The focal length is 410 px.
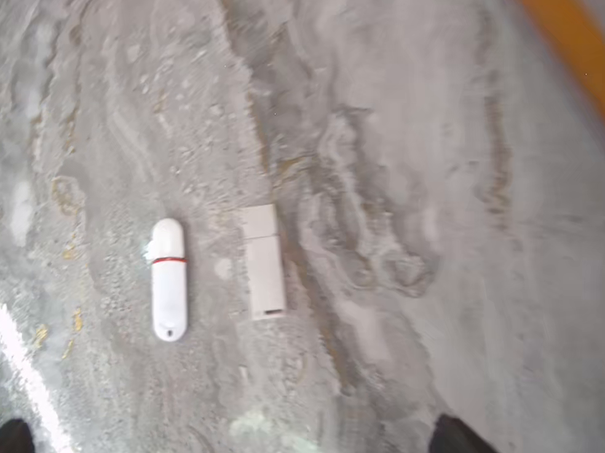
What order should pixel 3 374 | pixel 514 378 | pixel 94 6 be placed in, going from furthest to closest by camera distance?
pixel 514 378 > pixel 94 6 > pixel 3 374

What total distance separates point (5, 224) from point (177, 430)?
0.141 metres

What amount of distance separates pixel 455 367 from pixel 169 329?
0.514 ft

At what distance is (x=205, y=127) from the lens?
0.232 meters

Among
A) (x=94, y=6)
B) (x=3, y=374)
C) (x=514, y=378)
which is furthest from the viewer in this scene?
(x=514, y=378)

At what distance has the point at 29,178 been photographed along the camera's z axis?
8.23 inches

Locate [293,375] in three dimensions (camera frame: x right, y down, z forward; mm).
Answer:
(-7, 75, 229)

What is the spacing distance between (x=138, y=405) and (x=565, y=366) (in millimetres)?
232

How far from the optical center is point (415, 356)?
0.798 feet

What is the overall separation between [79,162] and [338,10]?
17.5 centimetres

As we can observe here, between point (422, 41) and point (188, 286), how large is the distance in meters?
0.193

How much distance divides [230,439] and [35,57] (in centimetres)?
22.9

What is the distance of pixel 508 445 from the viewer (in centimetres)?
24.8

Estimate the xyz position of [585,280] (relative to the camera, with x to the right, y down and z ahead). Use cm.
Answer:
(15.3, 2.7, 26.6)

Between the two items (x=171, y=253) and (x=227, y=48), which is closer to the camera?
(x=171, y=253)

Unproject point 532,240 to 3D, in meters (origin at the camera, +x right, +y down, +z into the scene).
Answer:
(0.126, 0.007, 0.263)

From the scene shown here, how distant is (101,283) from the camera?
0.212 meters

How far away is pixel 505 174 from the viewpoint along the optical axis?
263 mm

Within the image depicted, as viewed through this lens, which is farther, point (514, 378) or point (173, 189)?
point (514, 378)

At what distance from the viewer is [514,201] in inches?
10.35

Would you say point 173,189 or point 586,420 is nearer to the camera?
point 173,189

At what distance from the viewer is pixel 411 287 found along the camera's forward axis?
0.246 metres

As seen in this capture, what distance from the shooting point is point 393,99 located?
0.837 feet
